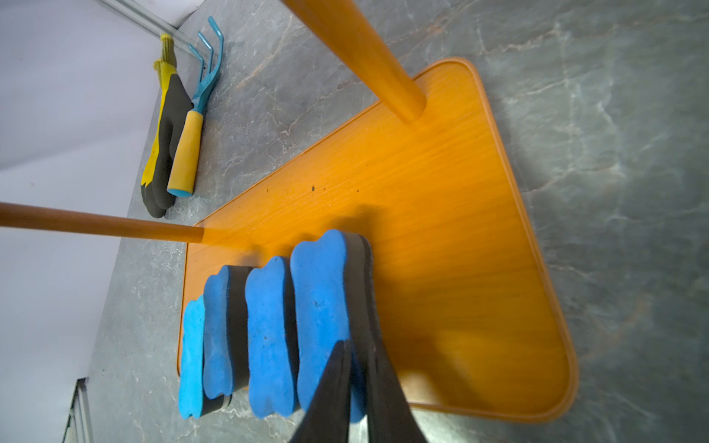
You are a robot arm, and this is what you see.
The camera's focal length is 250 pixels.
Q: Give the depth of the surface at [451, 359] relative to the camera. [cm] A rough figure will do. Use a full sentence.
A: Looking through the camera, the surface at [451, 359] is about 10 cm away.
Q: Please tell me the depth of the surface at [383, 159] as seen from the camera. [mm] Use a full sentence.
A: From the viewpoint of this photo, the surface at [383, 159] is 135 mm away.
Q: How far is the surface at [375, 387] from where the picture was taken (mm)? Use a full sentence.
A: The surface at [375, 387] appears at a camera distance of 73 mm.
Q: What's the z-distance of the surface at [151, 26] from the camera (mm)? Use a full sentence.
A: The camera sees the surface at [151, 26] at a depth of 535 mm.
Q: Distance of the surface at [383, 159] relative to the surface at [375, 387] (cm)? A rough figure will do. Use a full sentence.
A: The surface at [375, 387] and the surface at [383, 159] sit about 10 cm from each other.
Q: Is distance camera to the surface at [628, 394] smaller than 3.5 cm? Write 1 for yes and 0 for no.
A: 0
